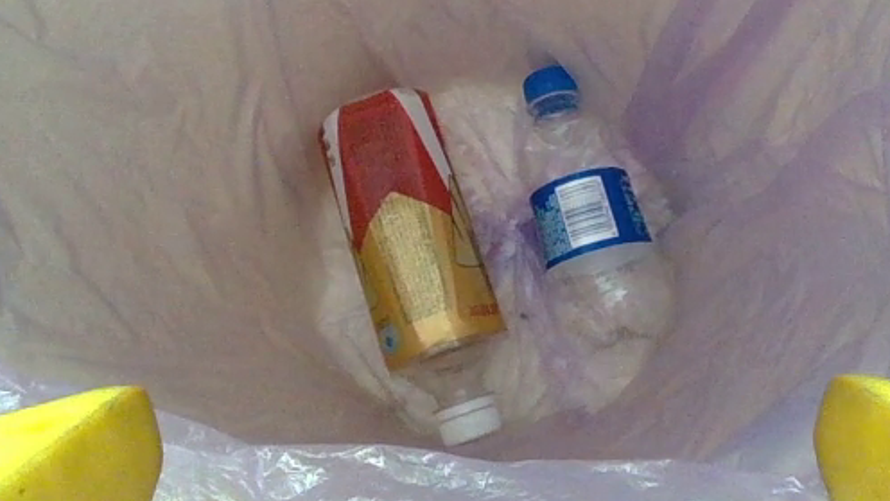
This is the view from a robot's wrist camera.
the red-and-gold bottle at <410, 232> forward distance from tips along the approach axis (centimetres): 23.0
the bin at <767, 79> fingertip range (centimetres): 18.3
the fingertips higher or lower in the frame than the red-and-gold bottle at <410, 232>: lower
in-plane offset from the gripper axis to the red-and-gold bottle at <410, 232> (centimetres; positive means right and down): [-3.6, 11.4]
